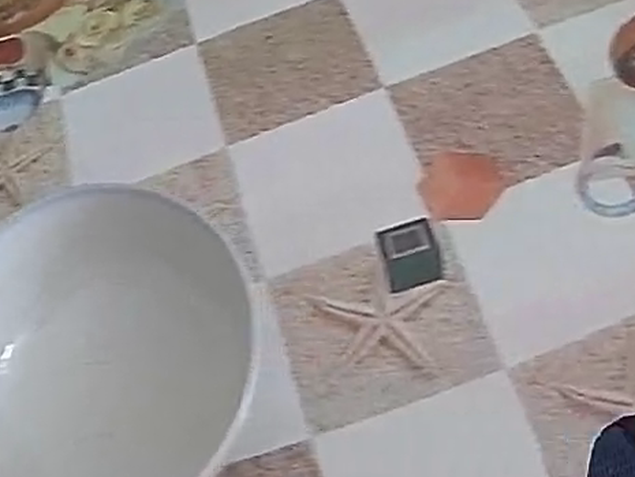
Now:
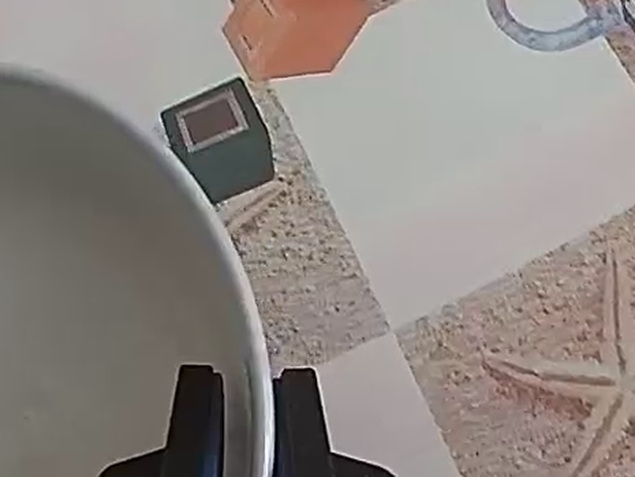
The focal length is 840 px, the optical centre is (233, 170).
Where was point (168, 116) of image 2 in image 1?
[381, 236]
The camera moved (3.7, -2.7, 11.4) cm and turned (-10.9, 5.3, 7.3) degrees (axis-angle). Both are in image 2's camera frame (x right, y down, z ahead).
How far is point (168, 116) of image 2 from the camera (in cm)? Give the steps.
In image 1: (381, 236)
Lens distortion: small
Corrected for the turn = (381, 236) rotated by (10.9, -5.3, -7.3) degrees = (299, 62)
Disparity in x = 299 - 168 = 131 px
Pixels from centre = 299 - 233 = 66 px
Depth = (focal length · move right - pixels from centre · move ahead) / disparity = (840 · 3.7 - 66 · 11.4) / 131 = (3108 - 752.4) / 131 = 2355.6 / 131 = 18.0 cm
